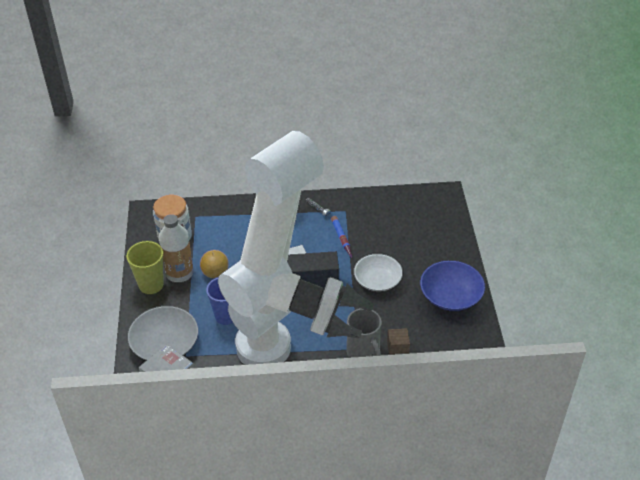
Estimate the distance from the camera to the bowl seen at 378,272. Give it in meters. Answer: 2.15
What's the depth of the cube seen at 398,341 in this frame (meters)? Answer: 1.97
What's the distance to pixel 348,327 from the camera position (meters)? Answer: 1.65
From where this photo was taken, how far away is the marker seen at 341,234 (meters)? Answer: 2.22
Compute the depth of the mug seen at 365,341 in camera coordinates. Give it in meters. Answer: 1.92
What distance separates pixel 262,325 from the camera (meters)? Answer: 1.86
